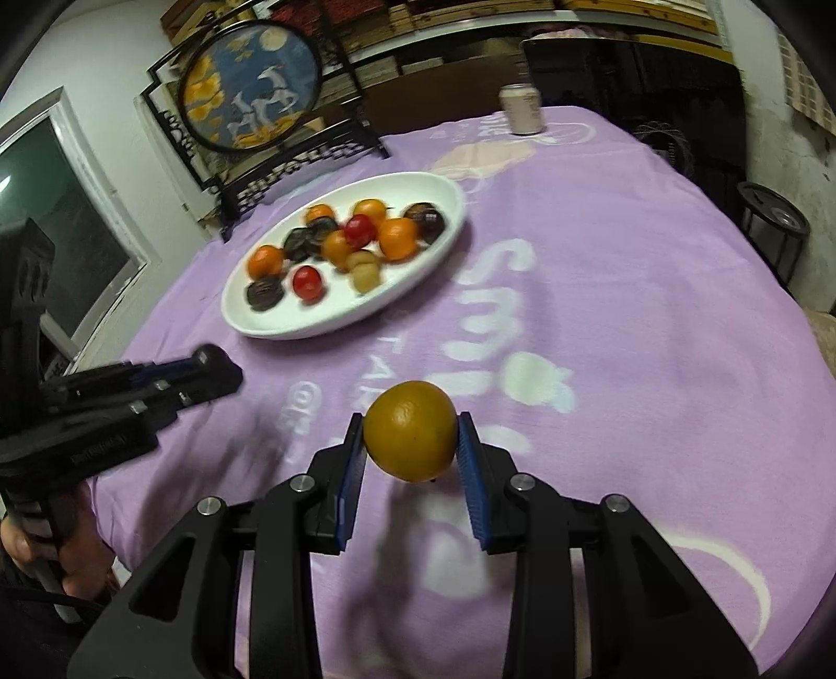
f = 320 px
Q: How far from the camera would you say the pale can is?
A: The depth is 38.6 cm.
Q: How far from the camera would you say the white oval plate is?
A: The depth is 20.6 cm.
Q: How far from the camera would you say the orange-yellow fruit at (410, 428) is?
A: The depth is 10.1 cm.
